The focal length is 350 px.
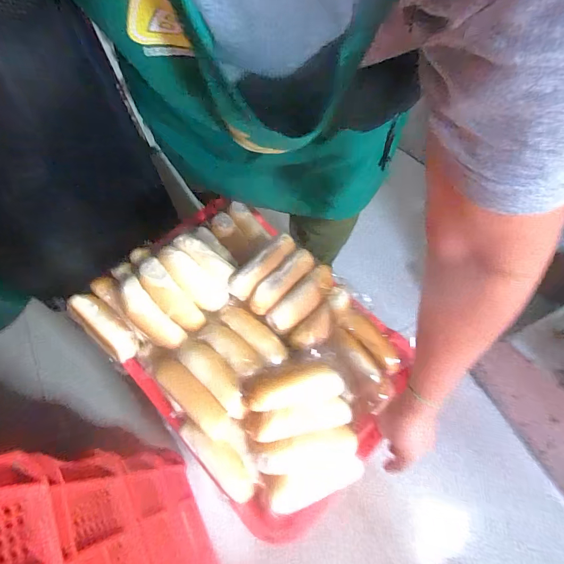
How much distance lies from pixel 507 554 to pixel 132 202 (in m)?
1.091

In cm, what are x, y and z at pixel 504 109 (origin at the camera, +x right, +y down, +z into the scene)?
(9.5, -7.4, 15.2)

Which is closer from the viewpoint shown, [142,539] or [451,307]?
[451,307]

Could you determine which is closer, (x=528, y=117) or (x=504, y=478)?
(x=528, y=117)

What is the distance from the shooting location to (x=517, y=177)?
17.9 centimetres

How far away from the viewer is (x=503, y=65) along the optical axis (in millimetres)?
138

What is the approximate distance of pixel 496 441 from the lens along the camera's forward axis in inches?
32.89

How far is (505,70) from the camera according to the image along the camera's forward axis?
0.139 m

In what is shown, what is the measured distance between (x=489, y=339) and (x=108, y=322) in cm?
51.7

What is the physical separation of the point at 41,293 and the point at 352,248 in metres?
0.787

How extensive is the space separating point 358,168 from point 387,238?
0.534 m

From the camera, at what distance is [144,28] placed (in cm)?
22.4

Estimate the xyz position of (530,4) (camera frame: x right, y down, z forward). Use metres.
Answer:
(0.084, -0.093, 0.119)

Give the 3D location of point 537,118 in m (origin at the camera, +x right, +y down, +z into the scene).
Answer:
(0.108, -0.069, 0.149)

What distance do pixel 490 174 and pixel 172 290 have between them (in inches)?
18.49

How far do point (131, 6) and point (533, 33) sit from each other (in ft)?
0.673

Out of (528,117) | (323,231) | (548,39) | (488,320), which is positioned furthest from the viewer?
(323,231)

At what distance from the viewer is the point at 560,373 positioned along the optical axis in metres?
0.676

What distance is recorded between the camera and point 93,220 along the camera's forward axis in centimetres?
72.9

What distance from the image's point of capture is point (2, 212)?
0.632 metres

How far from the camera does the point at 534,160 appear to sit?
0.167 meters

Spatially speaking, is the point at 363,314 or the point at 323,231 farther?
the point at 323,231

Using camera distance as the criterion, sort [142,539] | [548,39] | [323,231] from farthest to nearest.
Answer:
[323,231] → [142,539] → [548,39]
